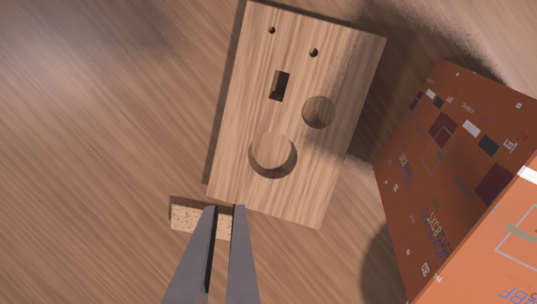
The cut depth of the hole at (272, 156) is 0.5 in.
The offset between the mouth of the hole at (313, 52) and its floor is 0.3 in.
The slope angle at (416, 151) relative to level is 90 deg.
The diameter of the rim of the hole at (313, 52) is 0.2 in.
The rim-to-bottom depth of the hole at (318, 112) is 0.3 in.
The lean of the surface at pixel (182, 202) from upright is 1 deg.
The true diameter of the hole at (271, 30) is 0.2 in.
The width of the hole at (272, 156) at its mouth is 1.4 in.
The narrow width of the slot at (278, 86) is 0.4 in.
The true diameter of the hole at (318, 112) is 0.9 in.
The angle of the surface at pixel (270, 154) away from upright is 90 deg.
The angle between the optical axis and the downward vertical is 22 deg.
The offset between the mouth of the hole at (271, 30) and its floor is 0.3 in.
